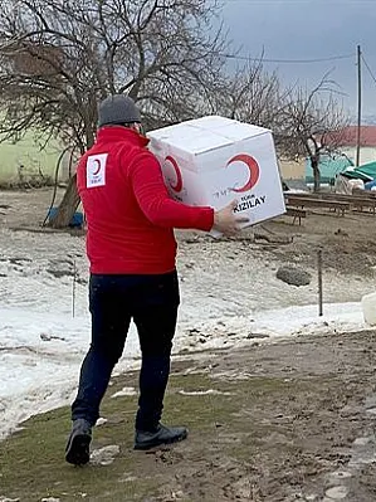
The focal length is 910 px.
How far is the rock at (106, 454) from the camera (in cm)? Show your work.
Opposite edges: (92, 451), (120, 451)
Actual size ≈ 15.7 cm
Size in pixels = 120 − 92 = 28 px
Distance = focal length × actual size ÷ size in pixels = 910 × 15.7 ÷ 28 = 510.2 cm
